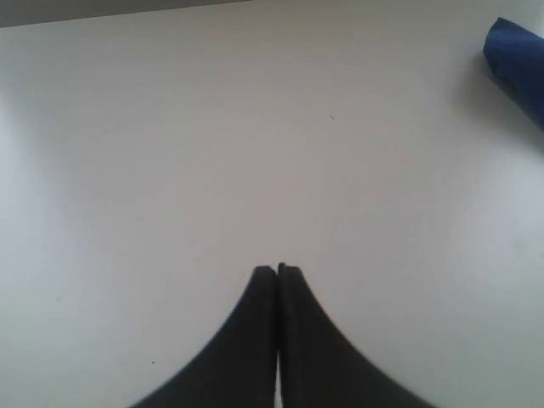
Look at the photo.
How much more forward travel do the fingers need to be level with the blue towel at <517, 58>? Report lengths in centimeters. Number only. 33.5
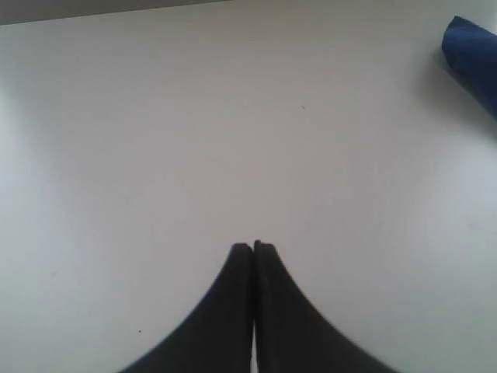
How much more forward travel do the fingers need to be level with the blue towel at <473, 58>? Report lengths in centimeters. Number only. 32.5
